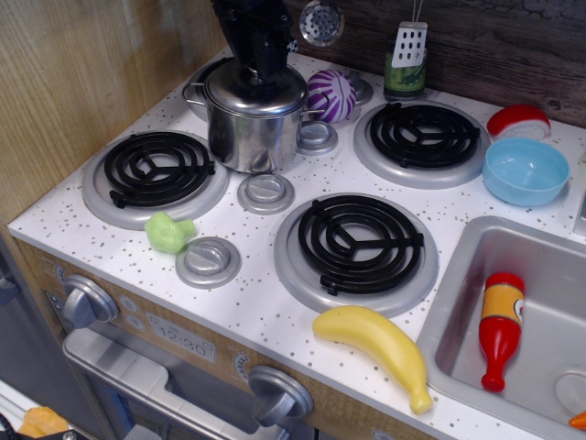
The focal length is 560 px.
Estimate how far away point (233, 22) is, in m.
0.475
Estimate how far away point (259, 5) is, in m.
0.438
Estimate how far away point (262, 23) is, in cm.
44.3
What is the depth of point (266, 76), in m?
0.480
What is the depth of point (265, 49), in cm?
44.9
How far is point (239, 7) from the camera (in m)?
0.440
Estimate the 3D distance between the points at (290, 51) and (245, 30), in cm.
6.9
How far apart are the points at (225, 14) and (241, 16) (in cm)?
1.5
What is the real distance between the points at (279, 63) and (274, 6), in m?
0.059
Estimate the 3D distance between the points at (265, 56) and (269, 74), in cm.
2.4
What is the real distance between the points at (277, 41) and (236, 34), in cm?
6.0
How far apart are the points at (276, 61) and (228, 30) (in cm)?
4.9
